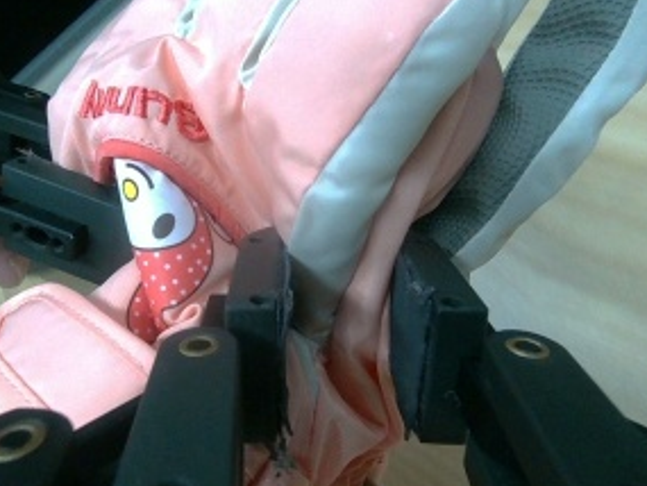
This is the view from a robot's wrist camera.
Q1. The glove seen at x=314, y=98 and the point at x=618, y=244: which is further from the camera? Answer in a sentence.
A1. The point at x=618, y=244 is further.

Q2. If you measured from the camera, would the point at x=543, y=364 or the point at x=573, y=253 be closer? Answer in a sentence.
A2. The point at x=543, y=364 sits closer.

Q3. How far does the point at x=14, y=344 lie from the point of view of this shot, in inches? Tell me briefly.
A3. About 3.2 inches.

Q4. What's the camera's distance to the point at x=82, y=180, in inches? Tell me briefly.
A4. 4.3 inches or so.

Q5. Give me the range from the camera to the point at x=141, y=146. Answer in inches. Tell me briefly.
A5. Around 3.5 inches.

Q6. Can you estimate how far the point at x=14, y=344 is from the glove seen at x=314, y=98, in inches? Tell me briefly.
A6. About 2.6 inches.

